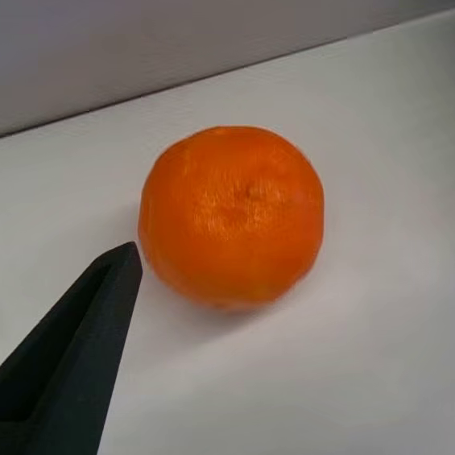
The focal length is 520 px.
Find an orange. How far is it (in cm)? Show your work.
Pixel: (233, 192)
Edges: (139, 217), (323, 217)
Size in pixels = 323 - 139 = 184 px
Real size ≈ 7.0 cm
Depth = focal length · real size / size in pixels = 520 · 7.0 / 184 = 19.8 cm
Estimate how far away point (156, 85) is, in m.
0.266
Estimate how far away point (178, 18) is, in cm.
22.7
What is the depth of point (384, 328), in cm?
26.4
